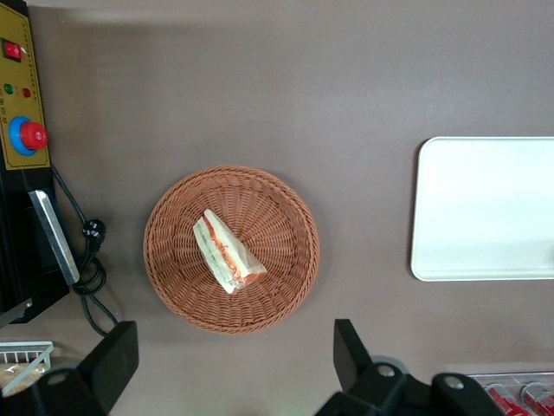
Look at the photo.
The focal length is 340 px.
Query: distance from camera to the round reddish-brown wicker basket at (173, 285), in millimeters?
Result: 594 mm.
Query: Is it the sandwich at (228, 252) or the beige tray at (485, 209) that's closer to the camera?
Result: The sandwich.
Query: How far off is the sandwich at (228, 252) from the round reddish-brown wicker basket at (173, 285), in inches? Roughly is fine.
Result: 6 in.
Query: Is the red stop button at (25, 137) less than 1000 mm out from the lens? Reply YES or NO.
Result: YES.
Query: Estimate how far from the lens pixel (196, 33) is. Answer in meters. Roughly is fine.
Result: 0.55 m.
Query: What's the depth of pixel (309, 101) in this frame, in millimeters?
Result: 576 mm.
